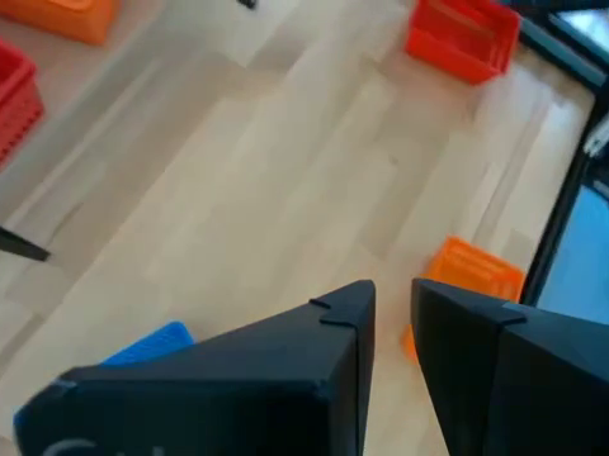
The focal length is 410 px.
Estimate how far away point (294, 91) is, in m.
0.545
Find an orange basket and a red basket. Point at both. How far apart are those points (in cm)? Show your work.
Orange basket: pixel (78, 19), depth ≈ 29.8 cm
Red basket: pixel (464, 33), depth ≈ 63.9 cm
Offset in the image plane ≈ 40.9 cm
Depth offset = 63.9 - 29.8 = 34.1 cm
Distance = √(offset in the image plane² + depth offset²) = √(40.9² + 34.1²) = 53.3 cm
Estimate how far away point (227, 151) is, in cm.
50.3
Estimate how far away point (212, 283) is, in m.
0.465
